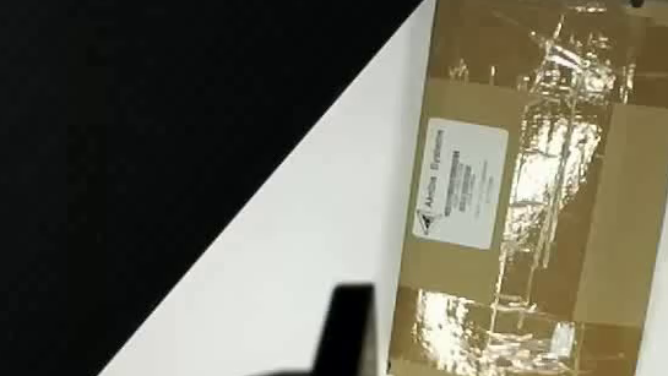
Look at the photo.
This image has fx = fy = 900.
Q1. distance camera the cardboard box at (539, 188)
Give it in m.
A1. 0.516m

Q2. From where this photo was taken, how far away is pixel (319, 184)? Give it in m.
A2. 0.615m

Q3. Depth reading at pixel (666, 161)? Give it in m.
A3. 0.501m

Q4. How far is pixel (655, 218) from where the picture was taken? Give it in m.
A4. 0.509m

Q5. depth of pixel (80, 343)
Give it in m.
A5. 1.461m

